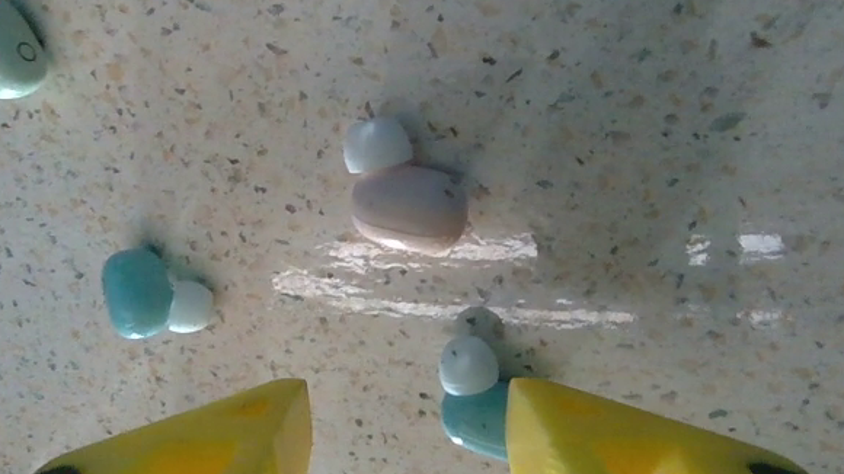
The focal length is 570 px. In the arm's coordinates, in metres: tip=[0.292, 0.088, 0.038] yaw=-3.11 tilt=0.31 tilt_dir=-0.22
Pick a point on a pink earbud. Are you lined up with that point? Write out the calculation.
Pink earbud: pixel (408, 207)
Where the gripper would land: (448, 312)
Offset right in the picture ≈ -0.004 m
Offset up in the picture ≈ 0.028 m
Picture right, in the arm's axes = (cos(yaw), sin(yaw)) = (cos(-3.11), sin(-3.11)) = (-1.000, -0.032)
Picture up, in the arm's axes = (-sin(yaw), cos(yaw)) = (0.032, -1.000)
Move = offset right × picture right + offset up × picture up = -0.004 × (-1.000, -0.032) + 0.028 × (0.032, -1.000) = (0.005, -0.028) m
Target = tip + move = (0.292, 0.088) + (0.005, -0.028) = (0.297, 0.060) m
Distance to move = √(0.005² + (-0.028)²) = 0.028 m
Lined up (within 0.02 m)? 0.028 ≥ 0.02, so no
